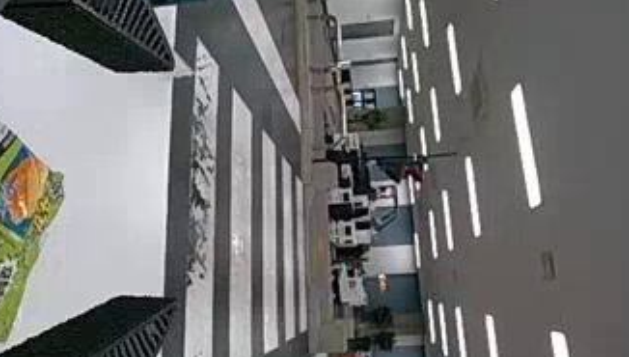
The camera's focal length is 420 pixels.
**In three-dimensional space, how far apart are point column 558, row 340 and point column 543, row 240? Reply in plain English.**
The distance of point column 558, row 340 from point column 543, row 240 is about 0.90 m.

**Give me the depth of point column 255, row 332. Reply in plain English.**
Point column 255, row 332 is at a depth of 3.71 m.

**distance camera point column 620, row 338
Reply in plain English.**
Relative to the camera, point column 620, row 338 sits at a depth of 2.73 m.

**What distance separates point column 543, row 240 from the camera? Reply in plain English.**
The camera's distance to point column 543, row 240 comes out to 3.92 m.

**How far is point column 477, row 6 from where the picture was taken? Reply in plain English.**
Seen from the camera, point column 477, row 6 lies at a depth of 5.58 m.

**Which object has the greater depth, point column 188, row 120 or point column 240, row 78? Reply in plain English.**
In terms of distance to the camera, between point column 188, row 120 and point column 240, row 78 the larger belongs to point column 240, row 78.

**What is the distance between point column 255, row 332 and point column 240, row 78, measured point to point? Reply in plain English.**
The estimated distance from point column 240, row 78 to point column 255, row 332 is 2.28 m.

